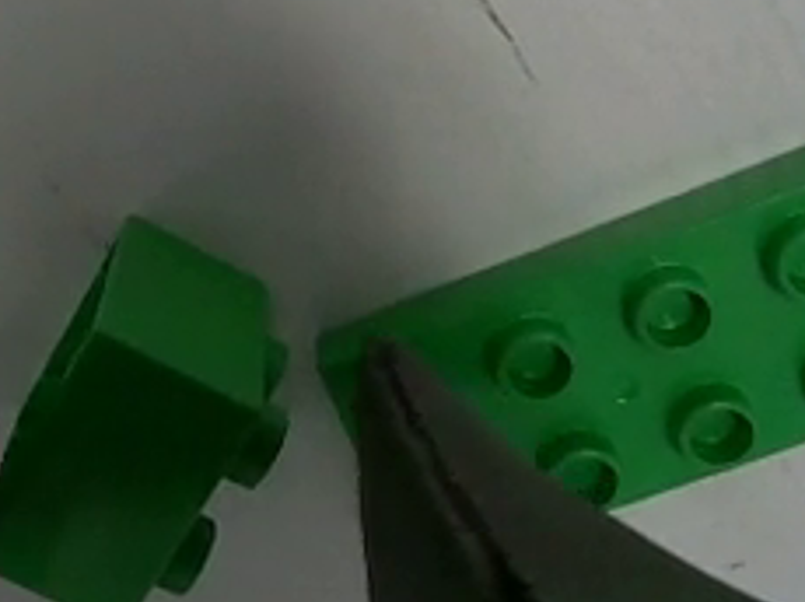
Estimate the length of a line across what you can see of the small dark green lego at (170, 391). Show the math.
Real span ≈ 4.2 cm
Edges: (57, 600), (236, 271)
Span in the image = √((236 - 57)² + (600 - 271)²) = 375 px
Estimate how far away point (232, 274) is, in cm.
16.1
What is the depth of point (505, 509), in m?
0.096
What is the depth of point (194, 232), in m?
0.163
